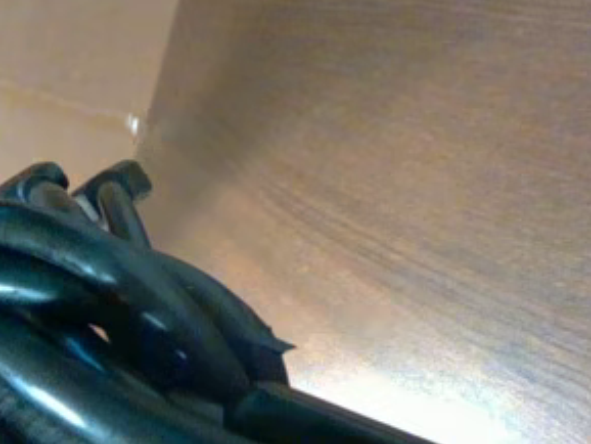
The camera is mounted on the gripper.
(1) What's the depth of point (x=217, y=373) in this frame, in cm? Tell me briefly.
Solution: The depth of point (x=217, y=373) is 8.1 centimeters.
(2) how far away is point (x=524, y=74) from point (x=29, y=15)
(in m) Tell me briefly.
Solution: The estimated distance from point (x=524, y=74) to point (x=29, y=15) is 0.623 meters.
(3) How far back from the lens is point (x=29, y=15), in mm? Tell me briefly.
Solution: Looking through the camera, point (x=29, y=15) is about 786 millimeters away.
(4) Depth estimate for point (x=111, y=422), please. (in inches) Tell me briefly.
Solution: Seen from the camera, point (x=111, y=422) lies at a depth of 2.6 inches.
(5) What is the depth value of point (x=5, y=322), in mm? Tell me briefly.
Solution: In this image, the depth of point (x=5, y=322) is roughly 79 millimeters.
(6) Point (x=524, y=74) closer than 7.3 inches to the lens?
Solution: no
